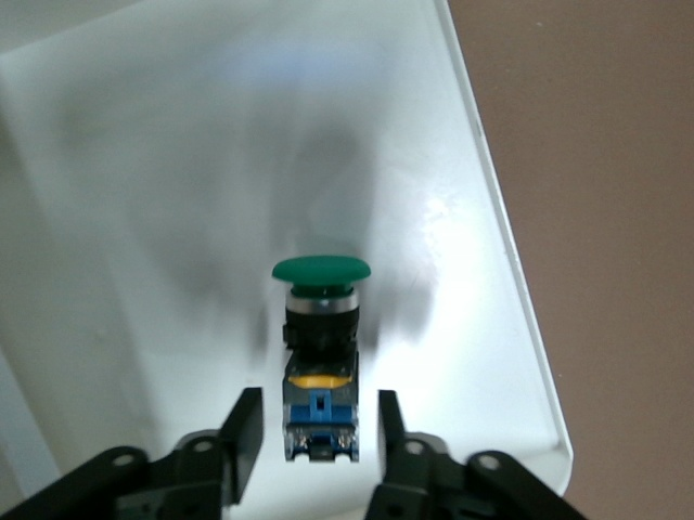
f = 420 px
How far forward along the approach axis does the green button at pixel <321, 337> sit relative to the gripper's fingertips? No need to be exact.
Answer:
2 centimetres
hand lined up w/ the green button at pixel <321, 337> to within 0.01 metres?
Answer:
no
